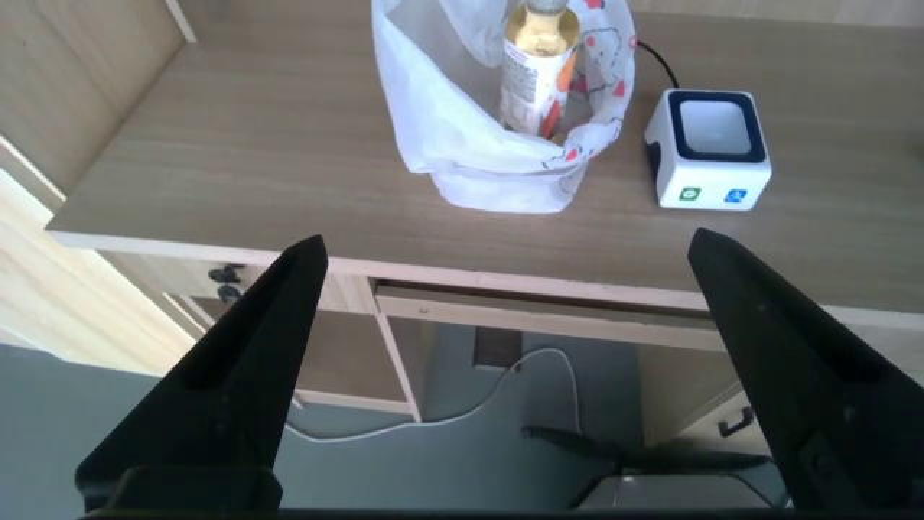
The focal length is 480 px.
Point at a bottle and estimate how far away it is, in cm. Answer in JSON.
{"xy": [543, 26], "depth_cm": 41.7}
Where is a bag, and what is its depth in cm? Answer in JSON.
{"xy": [498, 171], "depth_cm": 42.1}
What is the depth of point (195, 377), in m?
0.08
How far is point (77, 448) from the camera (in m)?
1.09
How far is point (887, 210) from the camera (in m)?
0.49
